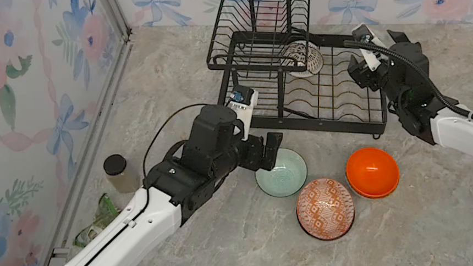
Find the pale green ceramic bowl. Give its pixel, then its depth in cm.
(289, 176), 92.3 cm
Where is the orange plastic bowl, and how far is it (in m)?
(373, 173), 0.895 m
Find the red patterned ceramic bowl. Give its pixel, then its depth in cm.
(325, 207), 86.7 cm
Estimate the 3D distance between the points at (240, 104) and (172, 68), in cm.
50.2
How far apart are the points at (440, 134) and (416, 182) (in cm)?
31.8
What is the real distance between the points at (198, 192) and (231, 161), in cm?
10.6
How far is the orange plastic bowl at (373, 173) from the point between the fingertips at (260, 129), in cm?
27.2
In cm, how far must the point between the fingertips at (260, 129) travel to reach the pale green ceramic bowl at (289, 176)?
16.6
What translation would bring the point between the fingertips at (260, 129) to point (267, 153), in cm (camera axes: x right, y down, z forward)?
2.0, 3.1, -8.9
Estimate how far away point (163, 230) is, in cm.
53.0
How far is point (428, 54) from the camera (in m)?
1.185
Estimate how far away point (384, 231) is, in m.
0.866
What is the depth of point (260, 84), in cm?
110.4
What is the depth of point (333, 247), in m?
0.842
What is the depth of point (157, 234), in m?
0.522
